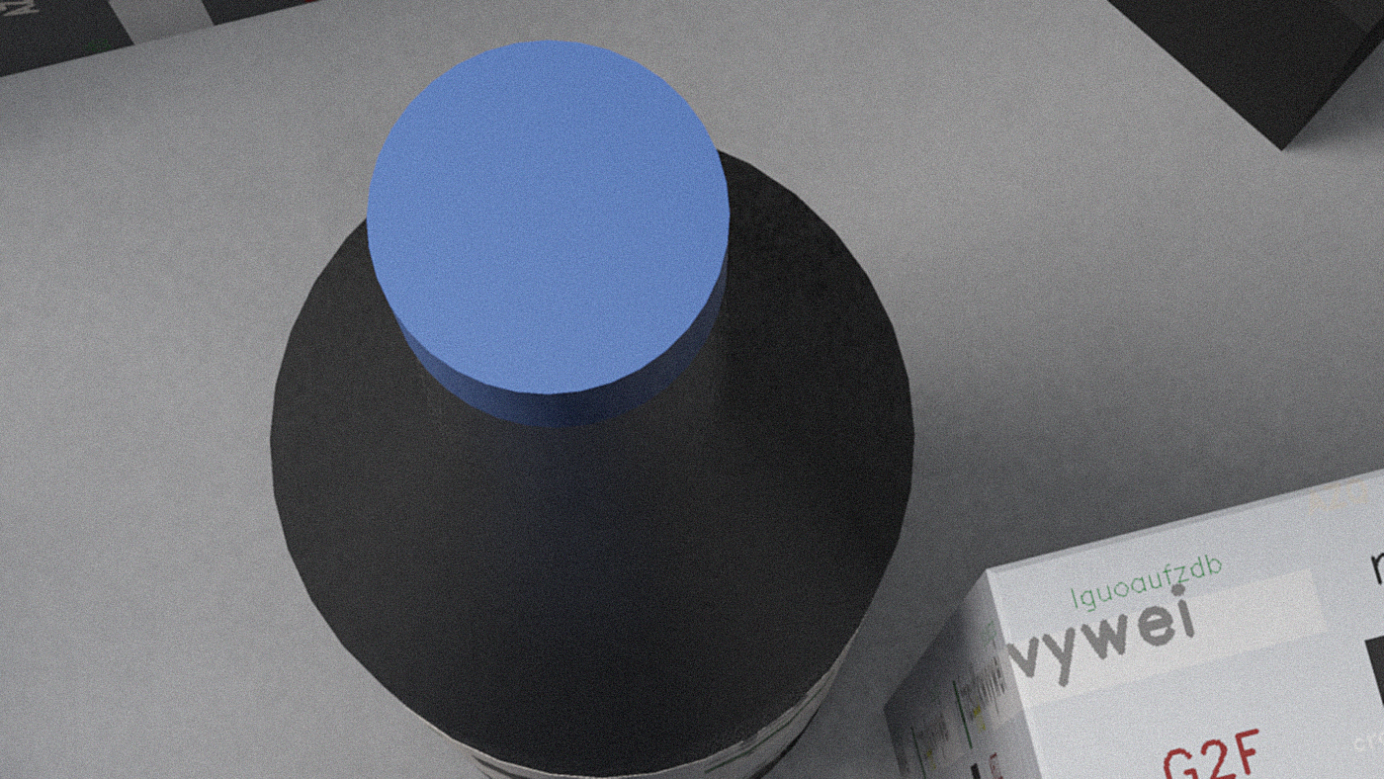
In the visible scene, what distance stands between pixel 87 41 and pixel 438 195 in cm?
32.0

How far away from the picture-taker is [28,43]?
22.22 inches

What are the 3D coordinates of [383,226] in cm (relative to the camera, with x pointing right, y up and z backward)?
(-2.6, 1.3, -26.6)

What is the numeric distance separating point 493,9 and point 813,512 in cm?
24.6

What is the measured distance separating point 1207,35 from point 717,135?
0.088m

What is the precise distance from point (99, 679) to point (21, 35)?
0.113 m

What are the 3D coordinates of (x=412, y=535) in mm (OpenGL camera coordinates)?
(-30, -16, -345)

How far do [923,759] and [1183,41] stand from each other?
14.5 centimetres

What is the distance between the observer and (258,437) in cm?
56.8

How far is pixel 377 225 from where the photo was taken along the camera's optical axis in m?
0.266

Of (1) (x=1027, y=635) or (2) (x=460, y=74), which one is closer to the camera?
(2) (x=460, y=74)

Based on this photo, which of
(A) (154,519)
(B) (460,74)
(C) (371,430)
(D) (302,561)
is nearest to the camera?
(B) (460,74)

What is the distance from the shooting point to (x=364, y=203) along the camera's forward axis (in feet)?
1.889

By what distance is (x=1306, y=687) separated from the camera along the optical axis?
1.171 ft

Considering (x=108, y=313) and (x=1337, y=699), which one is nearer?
(x=1337, y=699)

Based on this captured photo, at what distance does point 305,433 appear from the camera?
0.366 metres

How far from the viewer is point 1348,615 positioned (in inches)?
14.11

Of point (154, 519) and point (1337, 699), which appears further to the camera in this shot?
point (154, 519)

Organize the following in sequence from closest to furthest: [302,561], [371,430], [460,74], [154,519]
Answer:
[460,74], [371,430], [302,561], [154,519]

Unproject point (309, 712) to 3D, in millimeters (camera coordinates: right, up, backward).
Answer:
(-66, -56, -560)

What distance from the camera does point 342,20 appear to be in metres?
0.582

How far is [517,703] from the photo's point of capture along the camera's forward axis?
1.192ft

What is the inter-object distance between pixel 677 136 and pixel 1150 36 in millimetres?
326
